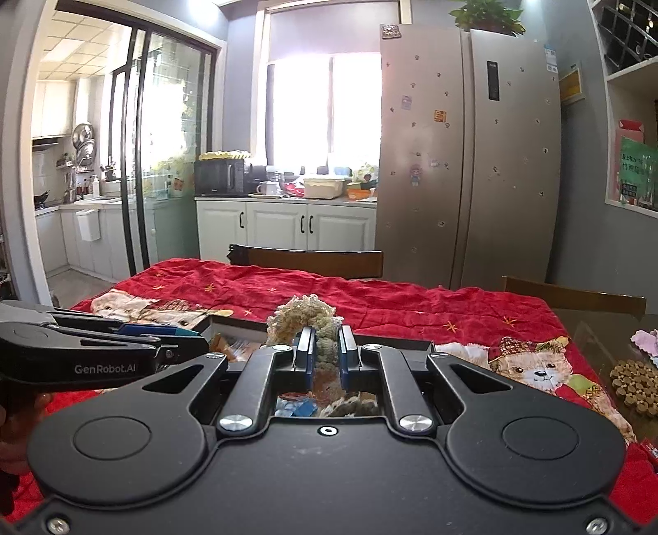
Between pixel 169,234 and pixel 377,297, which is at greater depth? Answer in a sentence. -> The farther one is pixel 169,234.
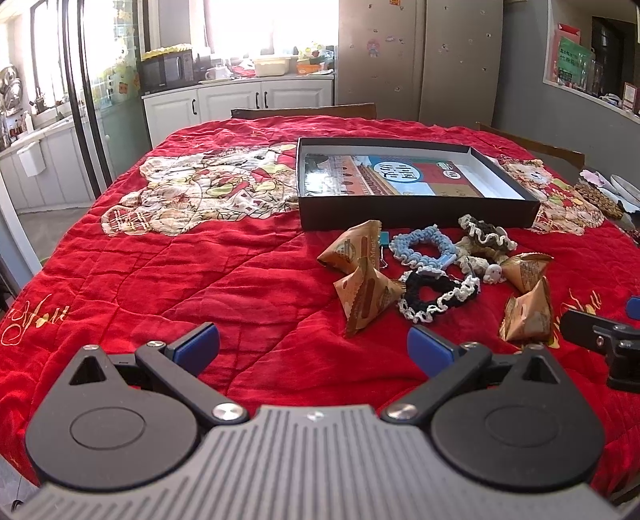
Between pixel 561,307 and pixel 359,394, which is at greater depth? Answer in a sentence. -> The farther one is pixel 561,307.
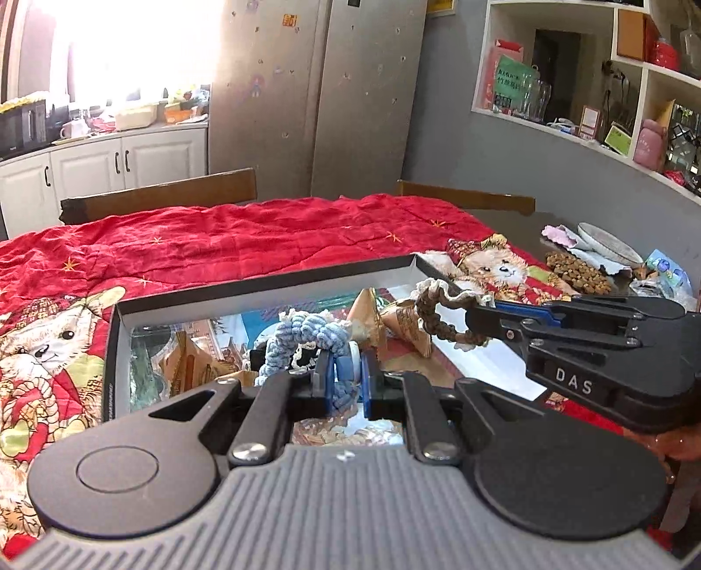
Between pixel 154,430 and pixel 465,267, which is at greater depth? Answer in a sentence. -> The farther one is pixel 465,267.
